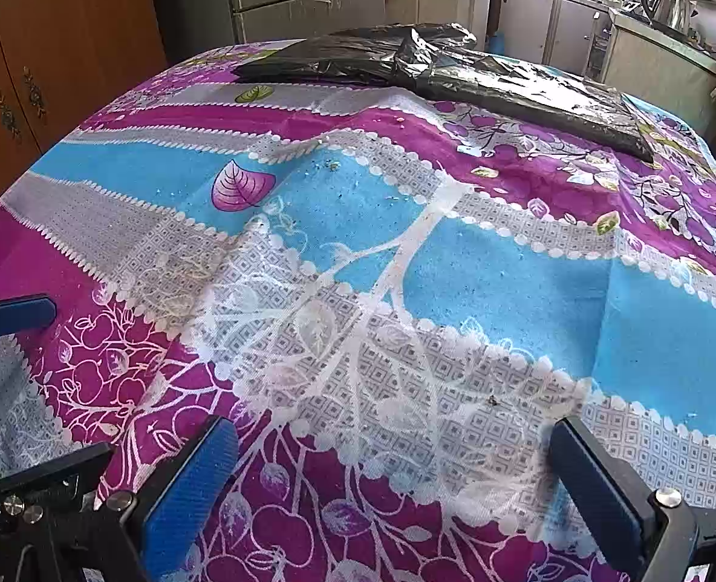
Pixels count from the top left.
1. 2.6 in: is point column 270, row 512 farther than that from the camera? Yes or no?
yes
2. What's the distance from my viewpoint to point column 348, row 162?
0.183 m
